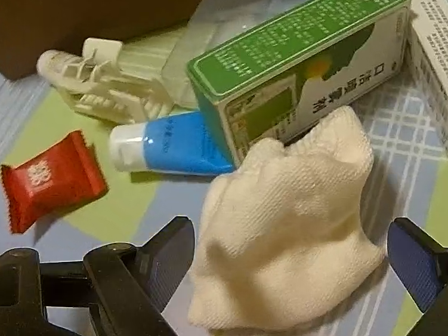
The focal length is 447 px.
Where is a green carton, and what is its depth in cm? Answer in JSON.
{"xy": [293, 76], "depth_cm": 20.2}
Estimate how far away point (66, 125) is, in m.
0.297
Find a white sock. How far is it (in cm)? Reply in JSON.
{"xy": [287, 232], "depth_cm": 17.1}
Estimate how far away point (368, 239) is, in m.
0.207
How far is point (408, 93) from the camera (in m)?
0.250
